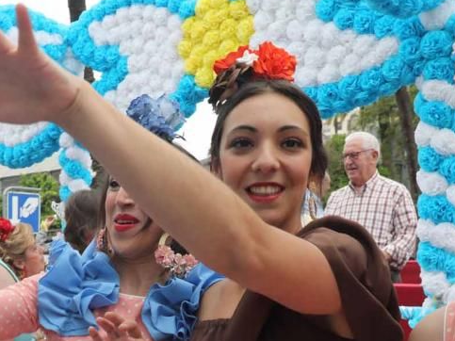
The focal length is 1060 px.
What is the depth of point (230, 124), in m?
1.879
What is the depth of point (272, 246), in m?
1.509
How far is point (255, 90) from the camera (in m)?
1.867
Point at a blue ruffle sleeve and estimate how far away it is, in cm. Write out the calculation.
Position in the image: (75, 289)
Edges: (57, 332), (93, 244)
Apparent span = √((93 − 57)² + (332 − 244)²) = 95 px
True span ≈ 19.3 cm
Distance = focal length × true span ÷ apparent span = 1060 × 19.3 ÷ 95 = 215.3 cm
